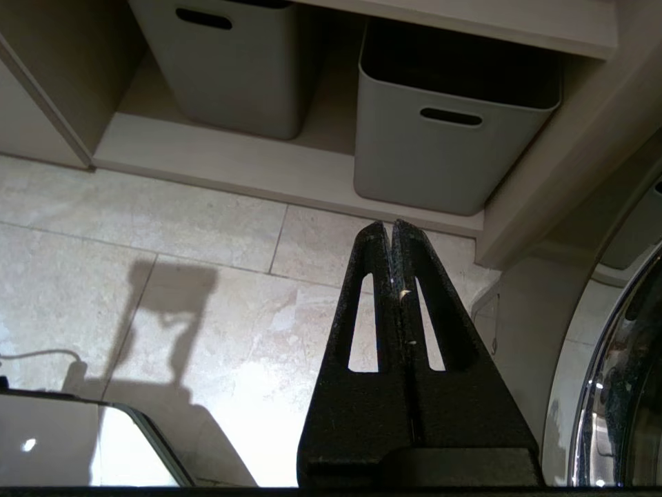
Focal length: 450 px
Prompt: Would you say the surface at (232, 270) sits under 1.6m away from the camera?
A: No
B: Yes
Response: B

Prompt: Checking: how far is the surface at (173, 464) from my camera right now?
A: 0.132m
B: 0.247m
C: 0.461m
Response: C

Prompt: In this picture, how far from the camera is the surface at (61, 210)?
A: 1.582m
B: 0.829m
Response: B

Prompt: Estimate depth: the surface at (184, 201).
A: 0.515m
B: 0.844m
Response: B

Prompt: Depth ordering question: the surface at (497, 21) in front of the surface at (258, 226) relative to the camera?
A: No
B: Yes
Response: B

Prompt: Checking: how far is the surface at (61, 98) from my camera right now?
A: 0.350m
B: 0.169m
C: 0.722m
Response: C

